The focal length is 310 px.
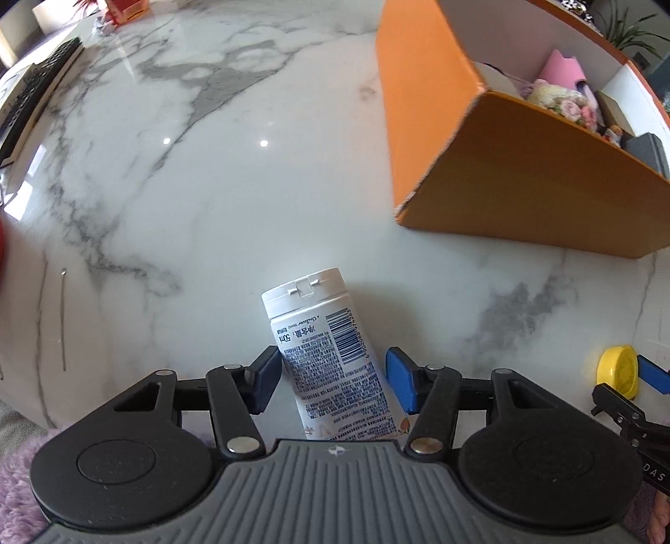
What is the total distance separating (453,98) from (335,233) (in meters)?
0.10

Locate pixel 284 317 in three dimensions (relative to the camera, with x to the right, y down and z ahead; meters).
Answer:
(-0.021, 0.016, 0.135)

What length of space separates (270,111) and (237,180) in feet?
0.20

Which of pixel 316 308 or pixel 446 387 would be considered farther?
pixel 316 308

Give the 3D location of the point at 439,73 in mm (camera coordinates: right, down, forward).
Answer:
(43, -84, 102)

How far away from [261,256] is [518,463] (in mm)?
151

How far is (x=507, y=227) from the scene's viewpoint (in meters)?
0.17

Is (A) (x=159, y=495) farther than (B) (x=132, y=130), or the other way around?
(B) (x=132, y=130)

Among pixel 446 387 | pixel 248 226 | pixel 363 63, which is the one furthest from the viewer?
pixel 363 63

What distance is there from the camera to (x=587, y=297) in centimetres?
18.5

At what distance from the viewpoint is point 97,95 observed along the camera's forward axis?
197 mm

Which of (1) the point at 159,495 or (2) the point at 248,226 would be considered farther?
(2) the point at 248,226

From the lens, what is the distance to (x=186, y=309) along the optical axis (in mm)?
157

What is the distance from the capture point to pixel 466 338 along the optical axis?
167 millimetres

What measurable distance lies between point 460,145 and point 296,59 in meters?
0.19

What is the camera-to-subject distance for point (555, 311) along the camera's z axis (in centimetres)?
17.8

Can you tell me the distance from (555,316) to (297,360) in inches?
6.85

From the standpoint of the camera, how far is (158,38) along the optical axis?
22.3 cm

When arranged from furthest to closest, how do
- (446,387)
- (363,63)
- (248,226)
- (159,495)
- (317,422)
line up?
(363,63) → (248,226) → (317,422) → (446,387) → (159,495)

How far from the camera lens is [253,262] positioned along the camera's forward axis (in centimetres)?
16.7

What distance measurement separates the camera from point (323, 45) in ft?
0.74

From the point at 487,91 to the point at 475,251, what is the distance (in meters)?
0.12

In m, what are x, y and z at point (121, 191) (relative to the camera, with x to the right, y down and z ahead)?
(-0.143, -0.060, 0.172)
